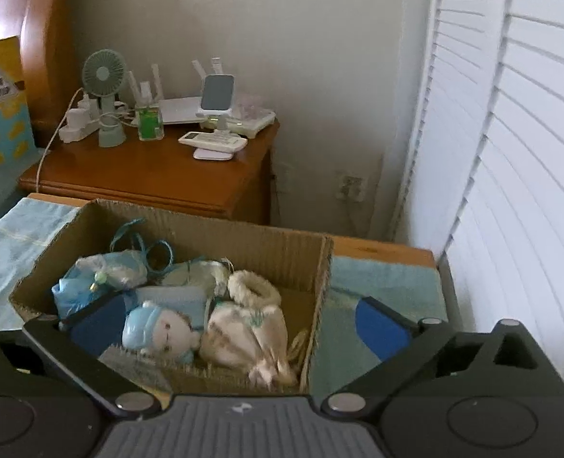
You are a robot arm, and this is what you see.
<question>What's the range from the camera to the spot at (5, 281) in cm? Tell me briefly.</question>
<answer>Around 31.1 cm.</answer>
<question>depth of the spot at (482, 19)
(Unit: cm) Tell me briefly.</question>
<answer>I'd estimate 36.1 cm.</answer>
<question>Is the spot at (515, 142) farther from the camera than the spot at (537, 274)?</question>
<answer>Yes.</answer>
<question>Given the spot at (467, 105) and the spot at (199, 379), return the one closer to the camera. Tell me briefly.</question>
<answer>The spot at (199, 379) is in front.</answer>
